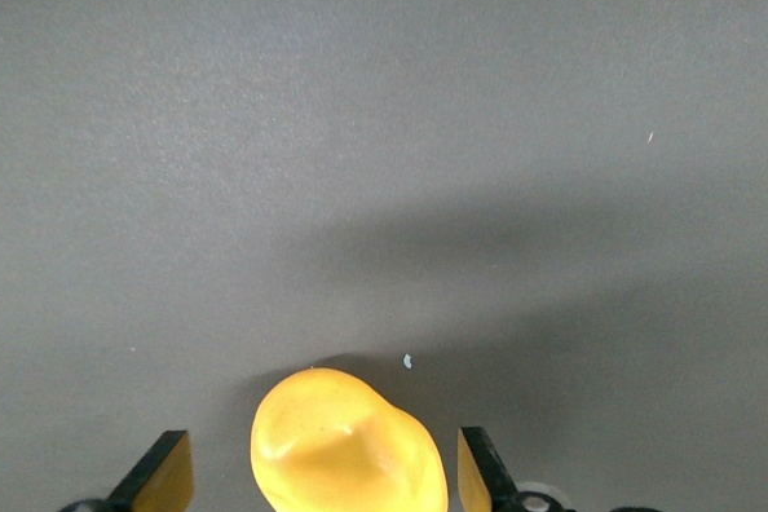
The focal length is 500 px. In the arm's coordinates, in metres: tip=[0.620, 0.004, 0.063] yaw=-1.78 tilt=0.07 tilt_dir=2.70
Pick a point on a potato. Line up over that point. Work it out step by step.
Potato: at (348, 484)
Going straight down, the gripper lands at: (332, 425)
Offset right in the picture ~ 0.006 m
Offset up in the picture ~ -0.022 m
Picture right, in the arm's axes = (cos(yaw), sin(yaw)) = (cos(-1.78), sin(-1.78)) = (-0.208, -0.978)
Picture up, in the arm's axes = (-sin(yaw), cos(yaw)) = (0.978, -0.208)
Move = offset right * picture right + offset up * picture up = 0.006 * (-0.208, -0.978) + (-0.022) * (0.978, -0.208) = (-0.023, -0.001) m
Goal = tip + move = (0.620, 0.004) + (-0.023, -0.001) = (0.597, 0.003) m
Length of the move = sqrt((-0.023)**2 + (-0.001)**2) = 0.023 m
Lined up already (within 0.02 m)? 0.023 >= 0.02, so no
